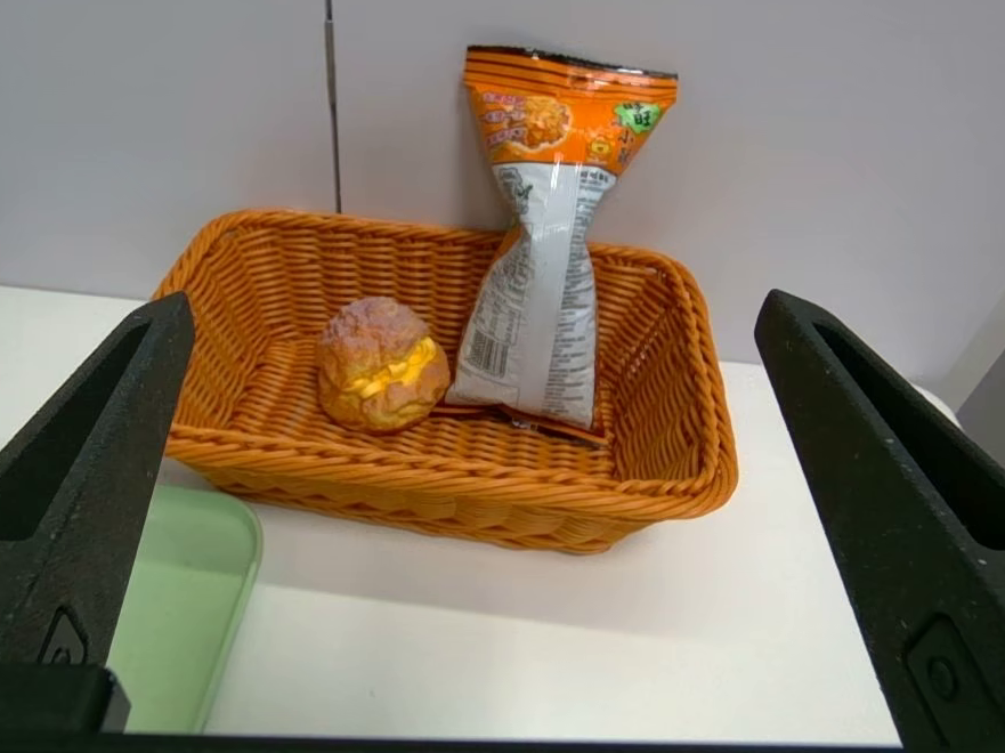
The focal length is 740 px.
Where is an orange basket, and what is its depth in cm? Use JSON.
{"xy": [664, 490], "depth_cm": 30.8}
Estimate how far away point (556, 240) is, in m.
0.36
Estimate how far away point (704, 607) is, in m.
0.37
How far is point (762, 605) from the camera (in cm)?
36.8
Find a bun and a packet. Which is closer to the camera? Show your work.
Bun: at (381, 366), depth: about 40.7 cm
Packet: at (550, 252), depth: about 36.7 cm
Depths: 36.7 < 40.7
Closer to the camera: packet
